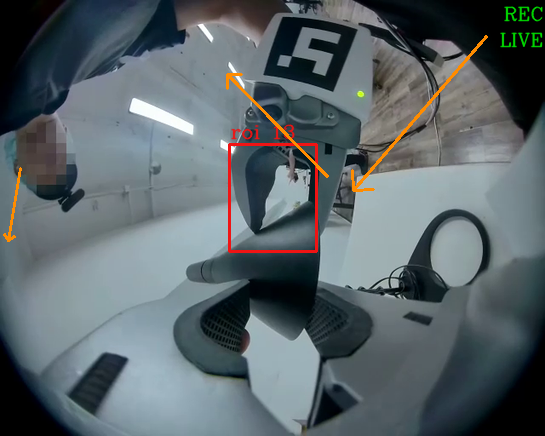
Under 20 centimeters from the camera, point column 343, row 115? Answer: yes
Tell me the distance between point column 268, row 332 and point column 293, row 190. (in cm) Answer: My estimate is 438.3 centimeters.
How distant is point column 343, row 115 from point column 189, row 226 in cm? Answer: ~145.8 centimeters
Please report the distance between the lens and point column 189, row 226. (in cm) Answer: Somewhere near 118.9 centimeters.
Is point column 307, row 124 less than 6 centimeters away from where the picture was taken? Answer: no
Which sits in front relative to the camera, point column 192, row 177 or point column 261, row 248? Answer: The closer one is point column 261, row 248.
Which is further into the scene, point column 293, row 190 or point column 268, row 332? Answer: Probably point column 293, row 190.
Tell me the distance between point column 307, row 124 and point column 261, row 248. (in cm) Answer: I'd say 11.0 centimeters.
